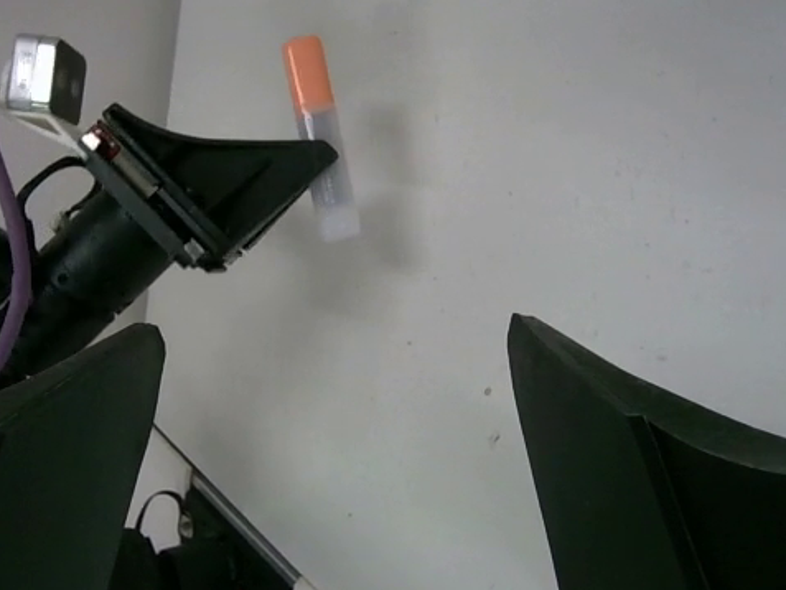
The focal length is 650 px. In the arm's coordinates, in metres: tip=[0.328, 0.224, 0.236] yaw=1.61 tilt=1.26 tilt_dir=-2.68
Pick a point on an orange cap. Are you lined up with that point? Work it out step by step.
Orange cap: pixel (305, 53)
Going straight down, the gripper lands at: (731, 345)
Gap right in the image ≈ -0.166 m
Gap up in the image ≈ 0.168 m
Image right, in the arm's axes = (cos(yaw), sin(yaw)) = (cos(1.61), sin(1.61)) = (-0.039, 0.999)
Image up, in the arm's axes = (-sin(yaw), cos(yaw)) = (-0.999, -0.039)
Move = gap right × image right + gap up × image up = -0.166 × (-0.039, 0.999) + 0.168 × (-0.999, -0.039) = (-0.161, -0.172) m
Goal = tip + move = (0.328, 0.224) + (-0.161, -0.172) = (0.167, 0.052) m
Length of the move = √((-0.161)² + (-0.172)²) = 0.236 m
Lined up (within 0.02 m)? 0.236 ≥ 0.02, so no
